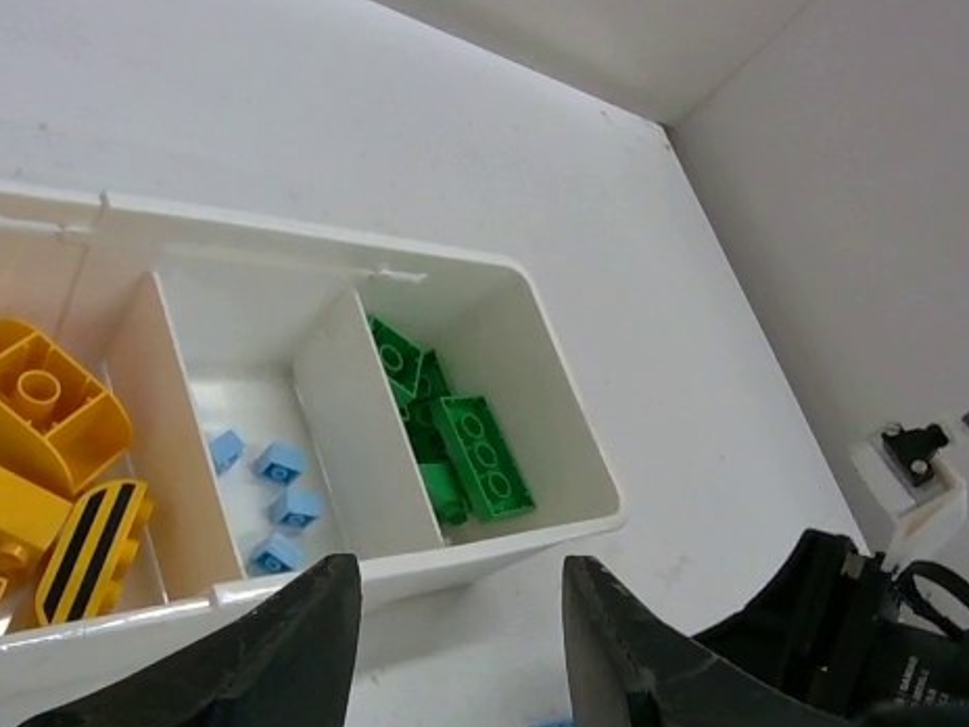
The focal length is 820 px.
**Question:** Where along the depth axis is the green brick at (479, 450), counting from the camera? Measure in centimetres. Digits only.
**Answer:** 39.9

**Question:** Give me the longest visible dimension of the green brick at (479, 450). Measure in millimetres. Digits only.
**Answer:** 66

